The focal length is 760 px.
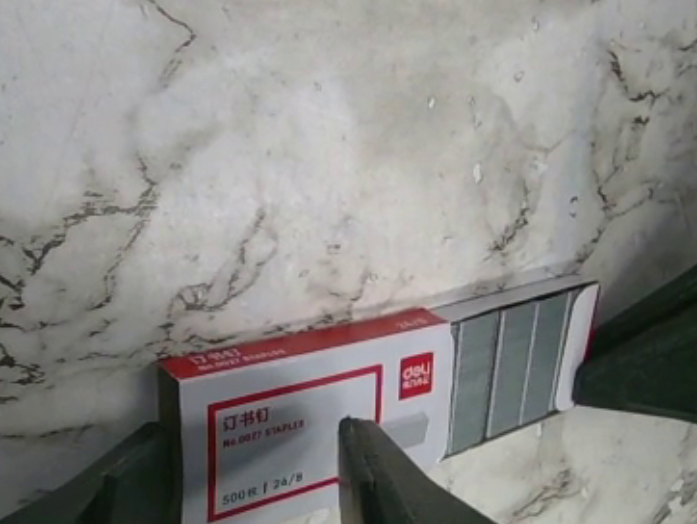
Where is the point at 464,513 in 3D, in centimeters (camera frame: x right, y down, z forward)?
(1.5, 3.2, 9.3)

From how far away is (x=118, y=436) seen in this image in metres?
0.14

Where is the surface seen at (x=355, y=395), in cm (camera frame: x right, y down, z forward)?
(0.1, 2.9, 16.2)

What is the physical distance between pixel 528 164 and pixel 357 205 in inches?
2.12

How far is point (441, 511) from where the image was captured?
9.4cm

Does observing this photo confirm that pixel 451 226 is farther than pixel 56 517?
Yes

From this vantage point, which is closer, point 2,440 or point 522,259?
point 2,440

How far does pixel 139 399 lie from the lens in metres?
0.14

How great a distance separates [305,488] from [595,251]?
11.3 cm

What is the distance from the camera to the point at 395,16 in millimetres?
157

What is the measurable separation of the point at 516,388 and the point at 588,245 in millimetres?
47

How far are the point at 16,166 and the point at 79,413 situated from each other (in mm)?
46

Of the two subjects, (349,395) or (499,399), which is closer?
(349,395)

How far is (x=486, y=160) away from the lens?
0.18m

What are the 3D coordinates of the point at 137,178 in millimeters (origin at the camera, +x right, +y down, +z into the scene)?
(-37, -14, 131)

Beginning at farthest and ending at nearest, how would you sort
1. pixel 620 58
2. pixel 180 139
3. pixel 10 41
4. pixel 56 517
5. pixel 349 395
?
pixel 620 58
pixel 349 395
pixel 180 139
pixel 10 41
pixel 56 517

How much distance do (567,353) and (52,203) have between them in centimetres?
14.5

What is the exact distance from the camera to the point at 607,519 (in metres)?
0.27

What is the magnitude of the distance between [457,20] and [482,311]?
66 mm

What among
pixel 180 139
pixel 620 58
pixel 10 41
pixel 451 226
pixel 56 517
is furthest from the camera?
pixel 620 58

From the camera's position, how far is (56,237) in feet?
0.41

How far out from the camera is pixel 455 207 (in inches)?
7.15

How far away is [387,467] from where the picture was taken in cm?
11.2
